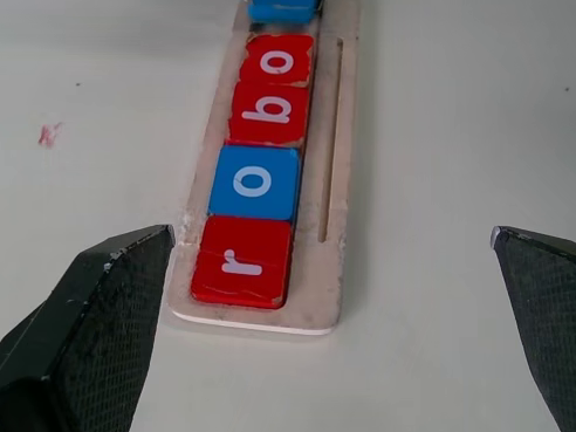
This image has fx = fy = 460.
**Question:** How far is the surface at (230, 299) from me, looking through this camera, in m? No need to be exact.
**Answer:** roughly 0.15 metres

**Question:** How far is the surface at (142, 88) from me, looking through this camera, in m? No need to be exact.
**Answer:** roughly 0.20 metres

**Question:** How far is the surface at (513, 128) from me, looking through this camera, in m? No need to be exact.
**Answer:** roughly 0.19 metres

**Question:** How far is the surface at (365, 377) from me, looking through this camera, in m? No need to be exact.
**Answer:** roughly 0.15 metres

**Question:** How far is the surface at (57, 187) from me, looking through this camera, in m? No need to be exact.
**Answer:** roughly 0.18 metres

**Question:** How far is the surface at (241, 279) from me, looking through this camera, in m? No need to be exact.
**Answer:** roughly 0.15 metres

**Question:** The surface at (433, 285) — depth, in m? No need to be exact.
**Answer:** roughly 0.16 metres

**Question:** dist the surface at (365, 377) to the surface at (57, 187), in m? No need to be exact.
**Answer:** roughly 0.13 metres

